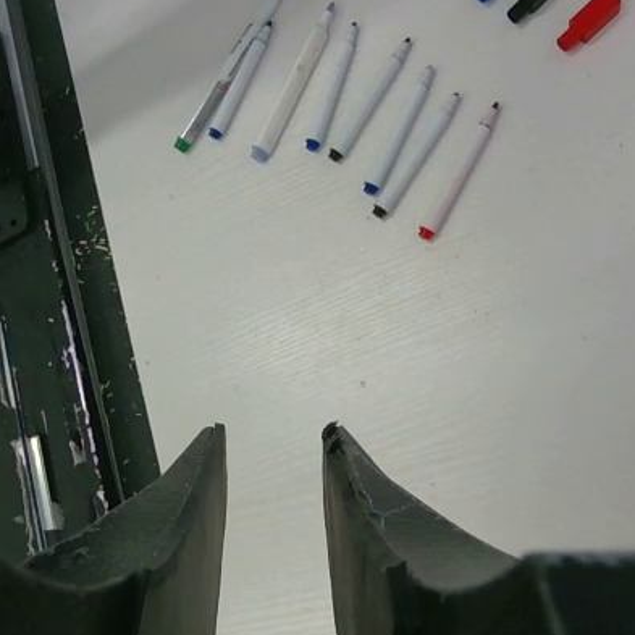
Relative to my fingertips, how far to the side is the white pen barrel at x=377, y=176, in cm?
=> 6.0 cm to the right
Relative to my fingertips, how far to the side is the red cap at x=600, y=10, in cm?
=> 17.5 cm to the right
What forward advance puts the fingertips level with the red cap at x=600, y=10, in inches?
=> 11.0 in
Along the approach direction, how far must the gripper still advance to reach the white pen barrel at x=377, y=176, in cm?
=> 24.6 cm
